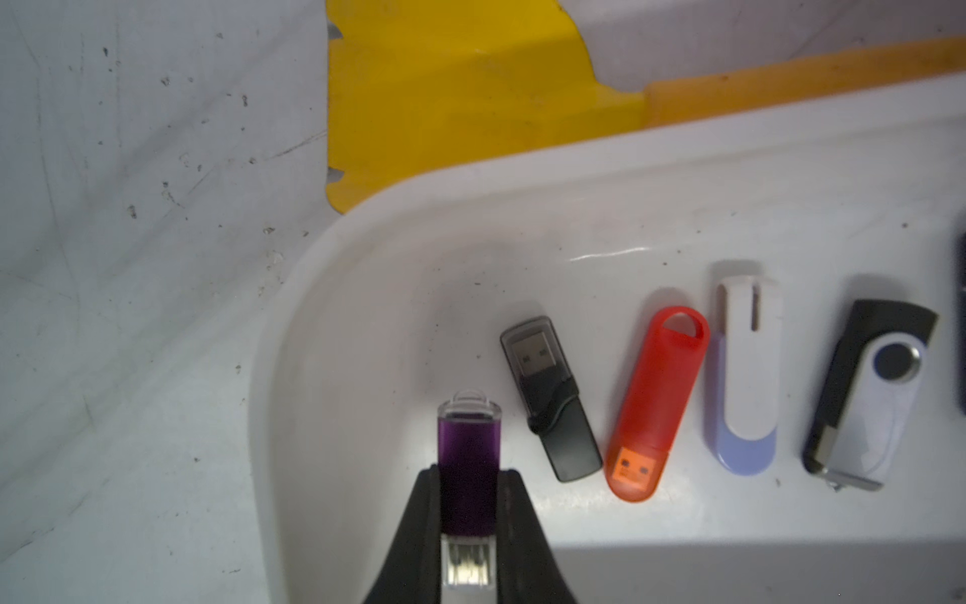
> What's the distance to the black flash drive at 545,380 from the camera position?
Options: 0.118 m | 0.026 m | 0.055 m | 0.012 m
0.118 m
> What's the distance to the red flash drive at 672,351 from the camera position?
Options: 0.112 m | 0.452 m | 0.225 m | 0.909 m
0.112 m
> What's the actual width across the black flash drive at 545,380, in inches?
0.7 in.
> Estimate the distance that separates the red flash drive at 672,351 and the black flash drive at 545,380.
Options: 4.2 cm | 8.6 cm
4.2 cm
